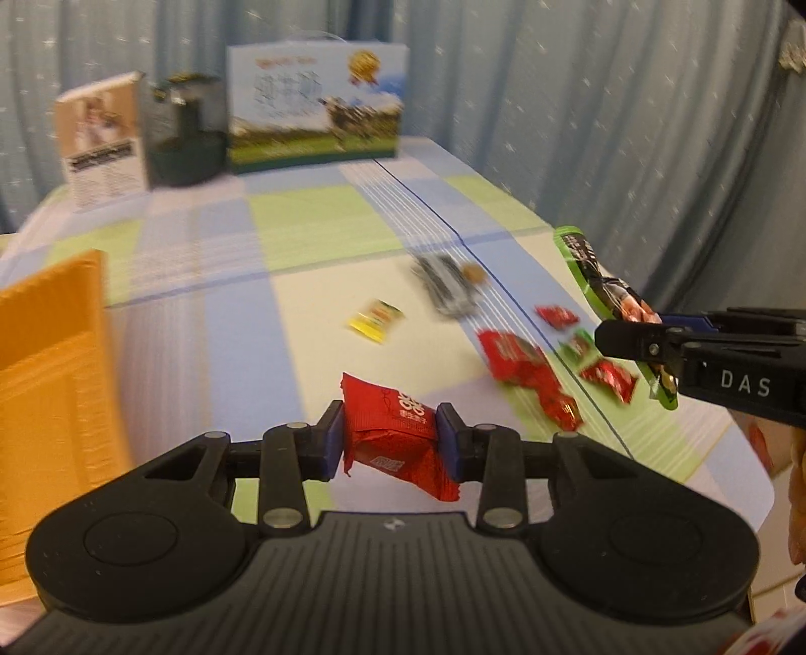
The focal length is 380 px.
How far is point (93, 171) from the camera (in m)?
0.389
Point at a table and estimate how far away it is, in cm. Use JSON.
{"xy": [313, 222], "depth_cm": 42.6}
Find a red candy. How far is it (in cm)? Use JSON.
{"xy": [391, 436], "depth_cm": 13.2}
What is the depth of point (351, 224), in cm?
42.9
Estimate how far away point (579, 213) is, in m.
1.019
